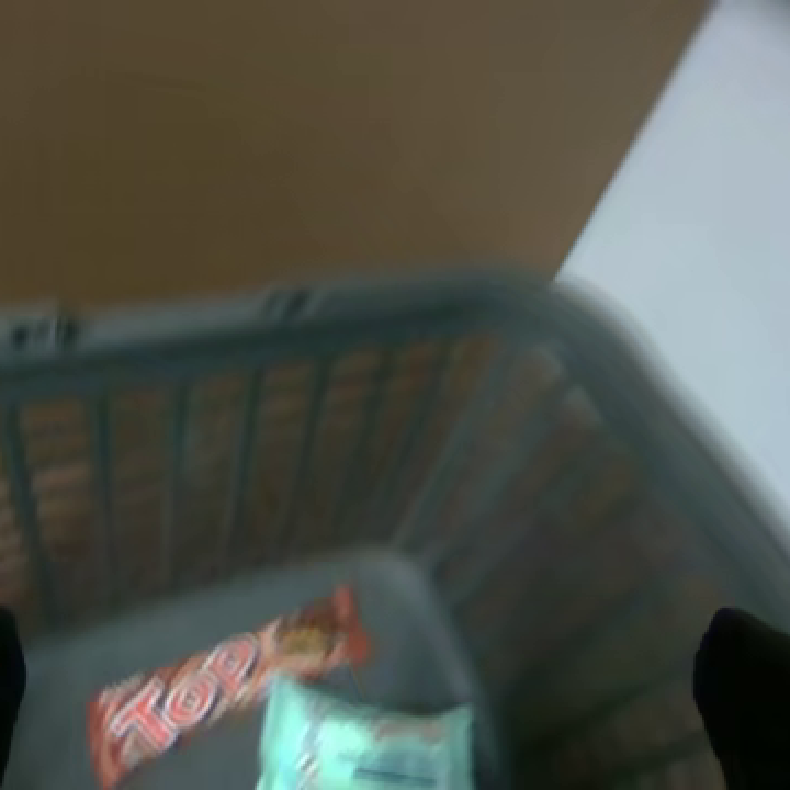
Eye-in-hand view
The red Top bar at [231, 681] is located 15 inches from the end effector's fingertips.
Pointing the fingers straight at the mint packet at [360, 742] calls for a shift of 0 inches right and 12 inches down.
The forward distance from the fingertips along the approach axis to the mint packet at [360, 742] is 8 inches.
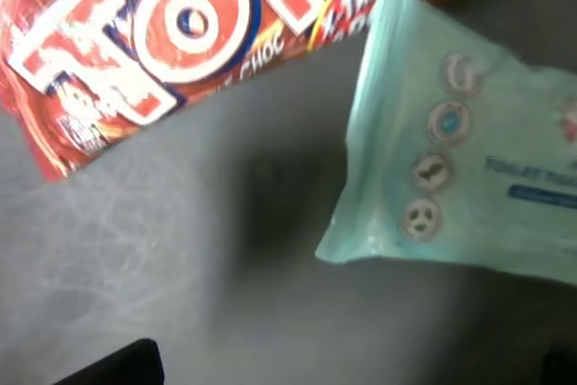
The pale green wipes pack at [523, 172] is located 3 inches from the end effector's fingertips.
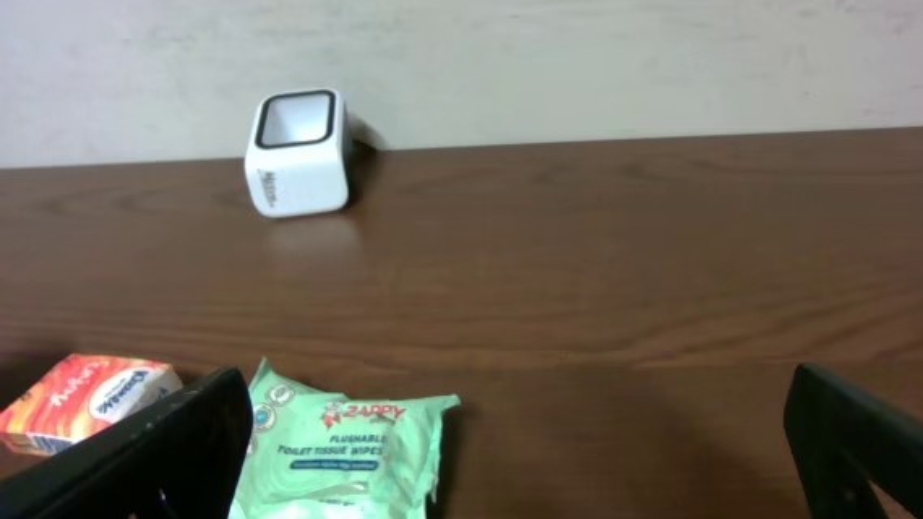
The scanner at [299, 153] is located 17 inches from the end effector's fingertips.
